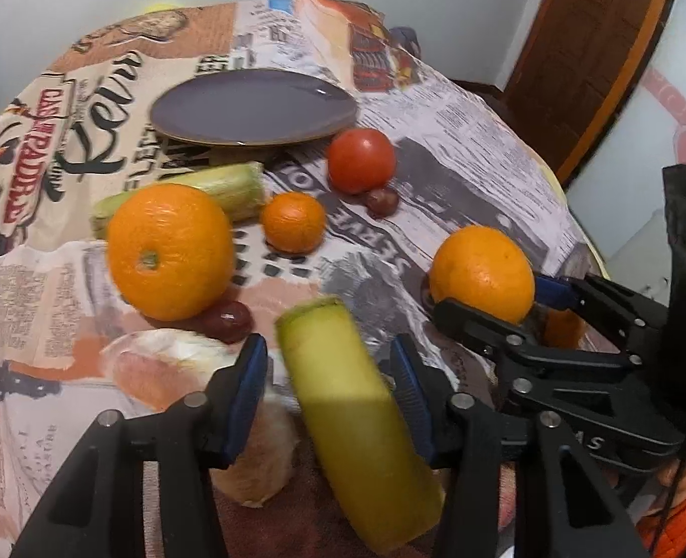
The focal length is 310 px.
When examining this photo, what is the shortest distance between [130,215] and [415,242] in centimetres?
16.9

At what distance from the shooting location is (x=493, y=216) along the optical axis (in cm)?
23.0

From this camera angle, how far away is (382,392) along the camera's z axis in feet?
0.378

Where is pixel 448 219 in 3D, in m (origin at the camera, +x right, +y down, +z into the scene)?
(0.080, -0.044, 0.222)

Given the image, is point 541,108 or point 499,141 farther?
point 541,108

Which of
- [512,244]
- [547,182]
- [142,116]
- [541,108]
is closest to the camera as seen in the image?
[512,244]

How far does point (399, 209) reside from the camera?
0.715 ft

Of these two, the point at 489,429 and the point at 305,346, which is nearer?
the point at 489,429

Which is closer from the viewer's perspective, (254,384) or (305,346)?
(254,384)

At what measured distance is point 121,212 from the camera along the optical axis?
112 millimetres

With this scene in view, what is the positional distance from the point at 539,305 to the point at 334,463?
182mm

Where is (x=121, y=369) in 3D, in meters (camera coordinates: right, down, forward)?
(-0.103, 0.045, 0.114)

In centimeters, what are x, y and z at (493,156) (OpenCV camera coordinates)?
(16.4, -12.9, 28.6)

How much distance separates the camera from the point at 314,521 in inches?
3.84

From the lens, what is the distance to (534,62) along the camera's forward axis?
1337 mm

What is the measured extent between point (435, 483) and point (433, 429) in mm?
44

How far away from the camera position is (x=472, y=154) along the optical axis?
27.7 cm

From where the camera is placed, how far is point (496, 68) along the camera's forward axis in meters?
1.606

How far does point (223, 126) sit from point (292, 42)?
0.249m

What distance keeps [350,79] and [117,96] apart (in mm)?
285

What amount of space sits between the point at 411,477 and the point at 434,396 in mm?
37

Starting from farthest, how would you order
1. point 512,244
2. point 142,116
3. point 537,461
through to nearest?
1. point 142,116
2. point 512,244
3. point 537,461

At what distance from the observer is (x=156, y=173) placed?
19.5cm
